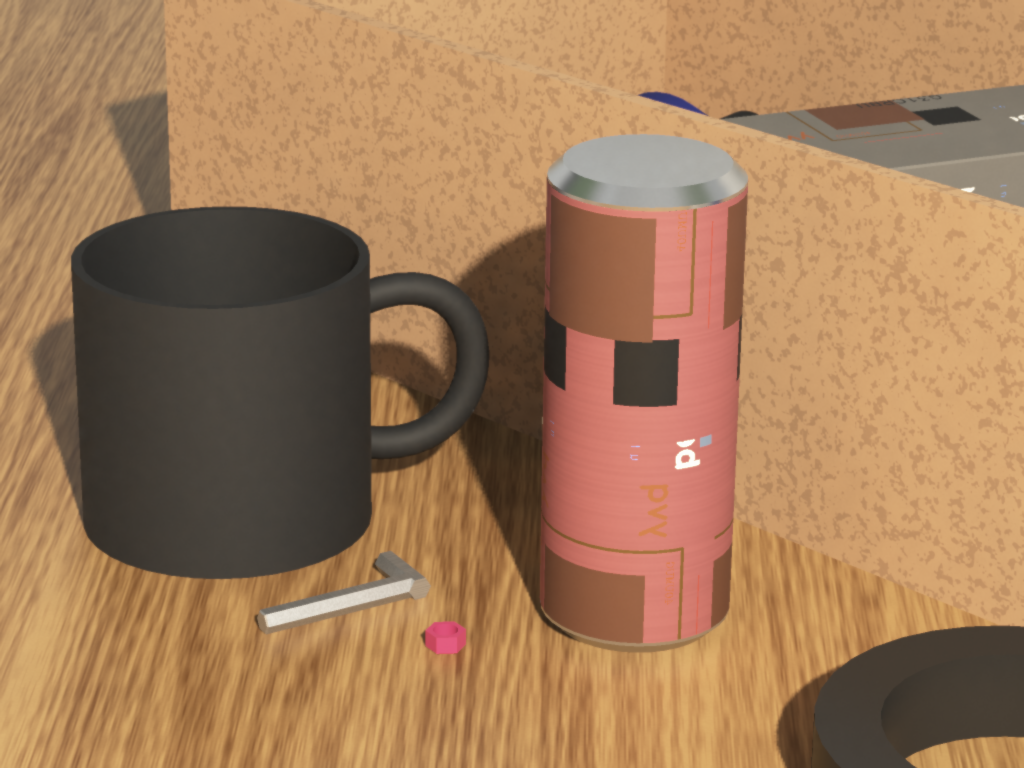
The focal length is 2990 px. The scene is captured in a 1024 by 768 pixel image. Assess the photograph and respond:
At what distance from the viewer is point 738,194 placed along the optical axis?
77.8 cm

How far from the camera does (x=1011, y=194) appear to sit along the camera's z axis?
38.72 inches

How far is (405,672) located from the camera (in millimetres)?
807

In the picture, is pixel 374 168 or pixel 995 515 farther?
pixel 374 168

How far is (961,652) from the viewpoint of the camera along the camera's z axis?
30.29 inches

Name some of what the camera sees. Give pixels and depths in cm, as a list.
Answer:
- can [641, 389]: 78.5 cm
- nut [445, 637]: 81.5 cm

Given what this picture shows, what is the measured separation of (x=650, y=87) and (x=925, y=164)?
26.7cm

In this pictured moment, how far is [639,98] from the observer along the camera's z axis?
2.910 ft

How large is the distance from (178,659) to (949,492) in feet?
0.718

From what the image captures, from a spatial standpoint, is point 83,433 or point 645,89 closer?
point 83,433

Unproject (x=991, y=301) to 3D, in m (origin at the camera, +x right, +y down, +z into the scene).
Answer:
(0.129, -0.022, 0.808)

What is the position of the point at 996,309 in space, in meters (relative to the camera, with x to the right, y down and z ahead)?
(0.131, -0.020, 0.807)

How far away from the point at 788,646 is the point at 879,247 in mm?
113

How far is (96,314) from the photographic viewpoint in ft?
2.765

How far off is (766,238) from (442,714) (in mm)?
174

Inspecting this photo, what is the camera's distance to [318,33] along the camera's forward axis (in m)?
0.976

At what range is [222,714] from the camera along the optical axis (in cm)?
78.4

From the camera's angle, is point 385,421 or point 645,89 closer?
point 385,421
